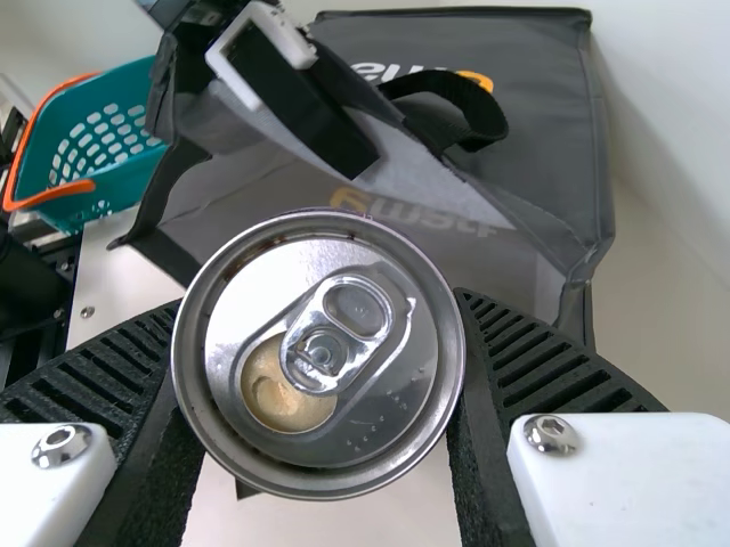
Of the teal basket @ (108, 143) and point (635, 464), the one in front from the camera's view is point (635, 464).
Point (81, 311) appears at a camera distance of 47.1 centimeters.
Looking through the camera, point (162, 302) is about 46.2 centimeters away.
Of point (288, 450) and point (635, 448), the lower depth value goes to point (635, 448).
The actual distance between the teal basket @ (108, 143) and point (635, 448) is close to 81.8 centimeters.
